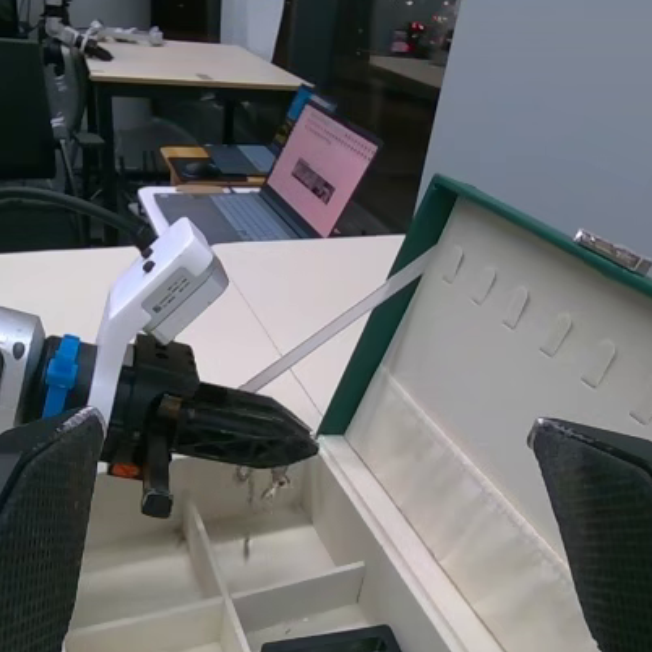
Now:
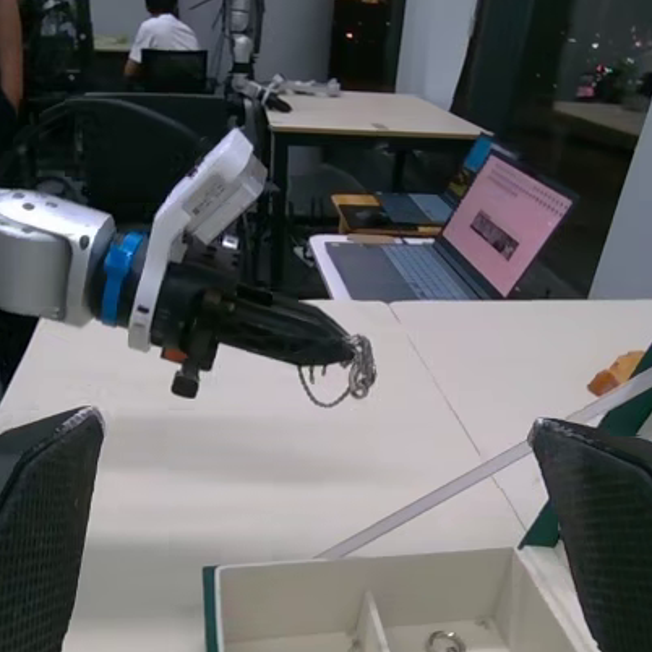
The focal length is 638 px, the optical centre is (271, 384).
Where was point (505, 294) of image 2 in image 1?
[325, 235]
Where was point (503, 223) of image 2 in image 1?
[321, 169]
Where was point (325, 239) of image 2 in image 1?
[153, 190]
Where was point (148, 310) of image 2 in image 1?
moved
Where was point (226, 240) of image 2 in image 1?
moved
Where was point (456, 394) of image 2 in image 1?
[273, 324]
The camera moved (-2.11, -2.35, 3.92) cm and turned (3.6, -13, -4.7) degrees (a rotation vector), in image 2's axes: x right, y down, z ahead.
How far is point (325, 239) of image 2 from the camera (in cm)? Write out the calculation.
Match in image 1: (153, 190)
Lens distortion: small
With the camera's turn undone = (153, 190) rotated by (-3.6, 13, 4.7) degrees = (314, 232)
Parallax in x = 314 - 325 = -11 px
Pixels from centre = 314 - 271 = 43 px
Depth = (focal length × move right - pixels from centre × move ahead) / parallax = (638 × (-2.11) - 43 × 3.92) / (-11) = (-1346.18 - 168.56) / (-11) = -1514.74 / (-11) = 137.7 cm
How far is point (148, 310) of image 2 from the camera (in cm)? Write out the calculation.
Match in image 1: it moved, so can't triangulate
Depth ≈ 29.5 cm
